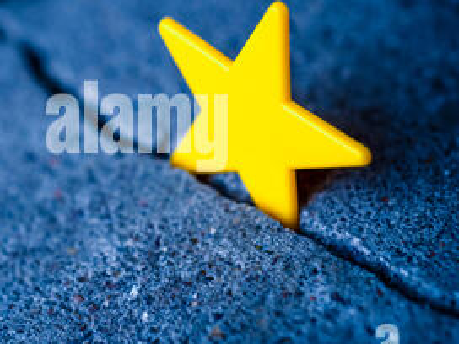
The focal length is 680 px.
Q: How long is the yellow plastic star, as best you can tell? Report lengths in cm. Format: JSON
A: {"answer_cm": 3.9}
